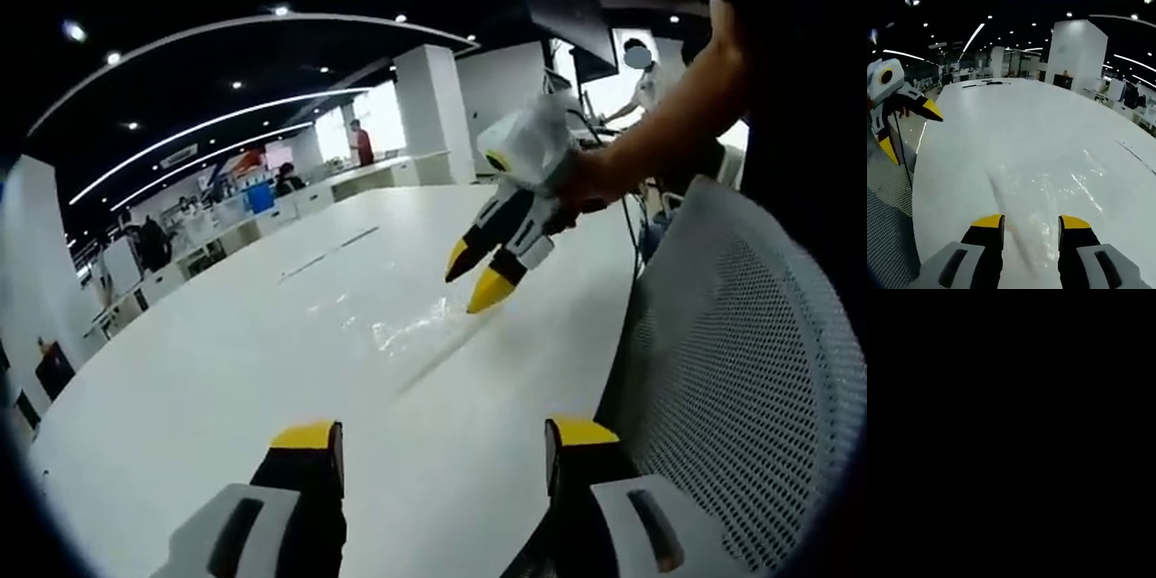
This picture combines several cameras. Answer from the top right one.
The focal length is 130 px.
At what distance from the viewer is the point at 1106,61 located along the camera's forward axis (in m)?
3.166

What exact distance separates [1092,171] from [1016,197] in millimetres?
173

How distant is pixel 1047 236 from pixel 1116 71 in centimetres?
572.1

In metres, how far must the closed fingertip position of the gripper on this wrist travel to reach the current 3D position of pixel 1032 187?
0.075

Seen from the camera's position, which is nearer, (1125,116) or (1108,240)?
(1108,240)

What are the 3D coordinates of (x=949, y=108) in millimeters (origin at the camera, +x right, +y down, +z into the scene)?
(-286, -163, 509)

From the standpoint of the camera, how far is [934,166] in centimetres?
22.5

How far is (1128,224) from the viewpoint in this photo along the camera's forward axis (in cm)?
11.1

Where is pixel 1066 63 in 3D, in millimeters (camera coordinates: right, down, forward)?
(1091, -1811, 2139)

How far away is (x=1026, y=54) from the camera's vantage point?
4.441 metres

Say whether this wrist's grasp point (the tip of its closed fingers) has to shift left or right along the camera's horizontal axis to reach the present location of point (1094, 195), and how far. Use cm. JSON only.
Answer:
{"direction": "right", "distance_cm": 11.5}

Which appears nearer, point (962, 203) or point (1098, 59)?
point (962, 203)

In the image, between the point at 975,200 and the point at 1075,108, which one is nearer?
the point at 975,200

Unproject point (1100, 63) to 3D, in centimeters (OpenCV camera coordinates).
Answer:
(197.6, -202.4, 197.1)

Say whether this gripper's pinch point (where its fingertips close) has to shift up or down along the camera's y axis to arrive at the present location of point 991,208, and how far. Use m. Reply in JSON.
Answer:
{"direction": "down", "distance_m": 0.026}

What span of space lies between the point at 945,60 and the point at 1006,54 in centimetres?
274.8

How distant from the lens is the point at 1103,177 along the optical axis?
20.7cm

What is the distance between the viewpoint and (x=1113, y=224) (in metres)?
0.121

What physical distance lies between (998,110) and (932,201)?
1.291 ft

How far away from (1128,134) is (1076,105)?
1.154 ft

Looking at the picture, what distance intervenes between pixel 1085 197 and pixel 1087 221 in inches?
1.85

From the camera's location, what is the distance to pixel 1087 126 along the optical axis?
416mm

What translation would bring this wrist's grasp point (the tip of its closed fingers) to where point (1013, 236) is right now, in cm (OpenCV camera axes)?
(-3.1, 5.2, 0.8)

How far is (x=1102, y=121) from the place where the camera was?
1.585ft

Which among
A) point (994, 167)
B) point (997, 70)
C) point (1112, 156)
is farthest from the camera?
point (997, 70)

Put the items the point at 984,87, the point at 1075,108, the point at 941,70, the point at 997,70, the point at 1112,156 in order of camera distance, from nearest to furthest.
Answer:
the point at 1112,156
the point at 1075,108
the point at 984,87
the point at 941,70
the point at 997,70

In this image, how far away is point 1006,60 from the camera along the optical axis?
15.875 ft
